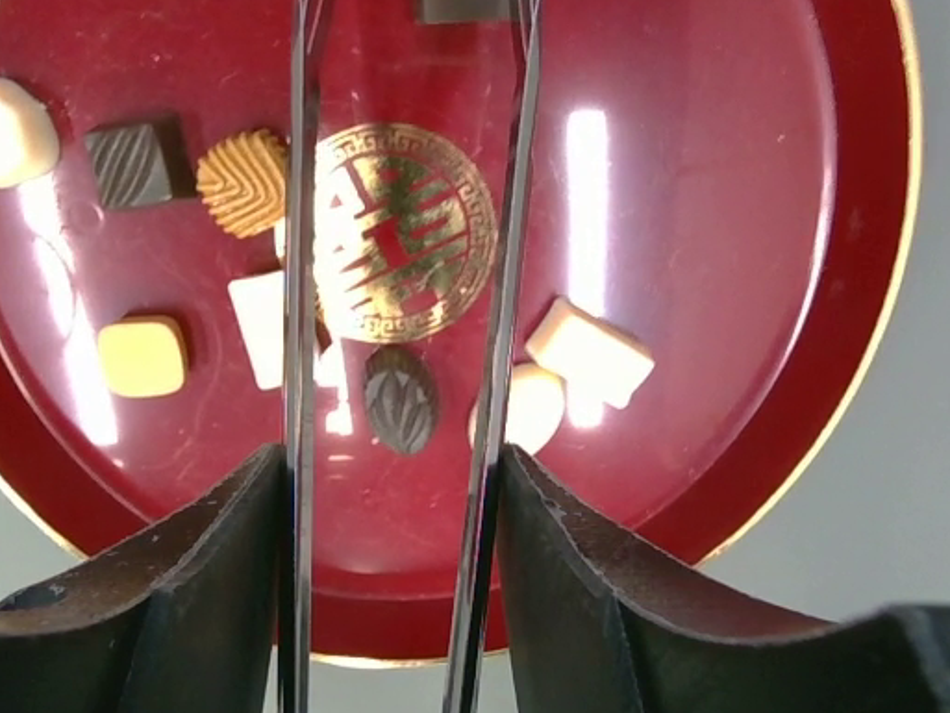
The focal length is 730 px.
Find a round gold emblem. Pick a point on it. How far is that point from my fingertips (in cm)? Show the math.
Where the fingertips would meet: pixel (390, 458), depth ≈ 14.9 cm
Round gold emblem: pixel (402, 200), depth ≈ 22.9 cm
Ahead = object depth - fingertip depth = 22.9 - 14.9 = 8.0 cm
Right of the fingertips ≈ 0.2 cm
Down from the fingertips ≈ -7.0 cm
Total distance = sqrt(ahead^2 + right^2 + down^2) = sqrt(8.0^2 + 0.2^2 + (-7.0)^2) = 10.6 cm
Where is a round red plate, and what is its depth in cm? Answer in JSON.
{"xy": [728, 163], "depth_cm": 22.4}
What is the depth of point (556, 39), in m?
0.213
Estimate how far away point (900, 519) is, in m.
0.270
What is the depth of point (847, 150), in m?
0.217
